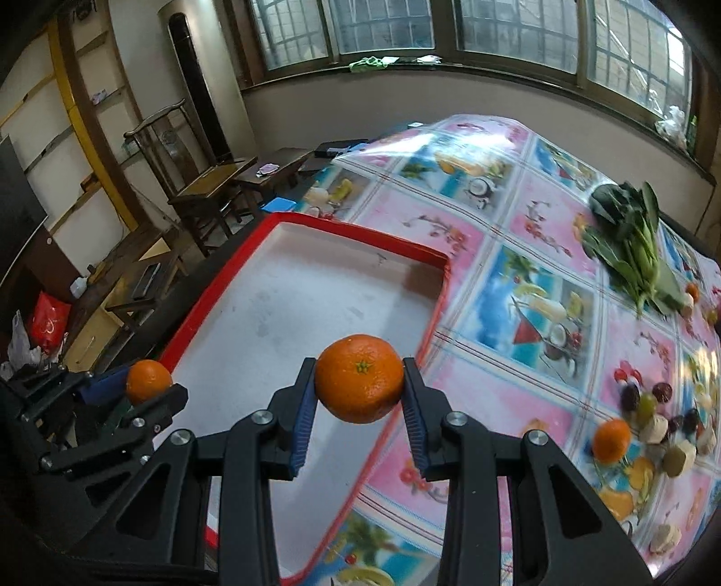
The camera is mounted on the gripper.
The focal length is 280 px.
Question: Which is the more faraway one, pixel [217, 303] or pixel [344, 58]? Answer in a sentence.
Answer: Checking pixel [217, 303] against pixel [344, 58], the farther from the camera turns out to be pixel [344, 58].

Question: Quick one: depth of pixel [537, 192]? Answer in a sentence.
Answer: Pixel [537, 192] sits 27.8 centimeters from the camera.

Question: how far apart pixel [436, 291] and pixel [535, 345]
Answer in a sentence.
Answer: A string stretched from pixel [436, 291] to pixel [535, 345] would measure 10.0 centimeters.

Question: Which sits further from the lens, pixel [436, 291] or pixel [342, 492]? Answer in a sentence.
Answer: Between pixel [342, 492] and pixel [436, 291], the one lying at greater depth is pixel [436, 291].

Question: which is deeper pixel [454, 192] or pixel [535, 345]
Answer in a sentence.
Answer: In terms of distance to the camera, between pixel [454, 192] and pixel [535, 345] the larger belongs to pixel [454, 192].

Question: What distance separates pixel [217, 303] from pixel [537, 192]? Answer in a sentence.
Answer: Going straight from pixel [217, 303] to pixel [537, 192] covers 38.9 centimeters.

